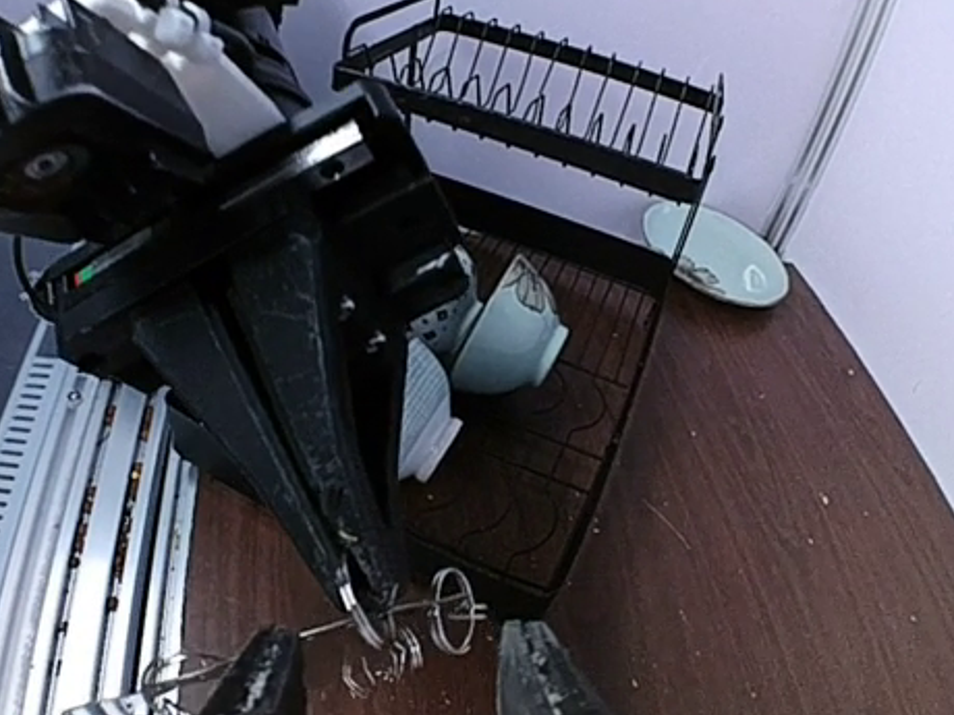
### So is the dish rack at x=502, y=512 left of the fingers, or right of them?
Hmm, right.

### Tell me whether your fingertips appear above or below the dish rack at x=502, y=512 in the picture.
In the picture, the fingertips are below the dish rack at x=502, y=512.

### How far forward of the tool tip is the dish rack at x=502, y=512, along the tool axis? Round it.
Estimated 30 centimeters.

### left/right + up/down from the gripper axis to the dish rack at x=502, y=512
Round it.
Shift 8 centimeters right and 25 centimeters down.

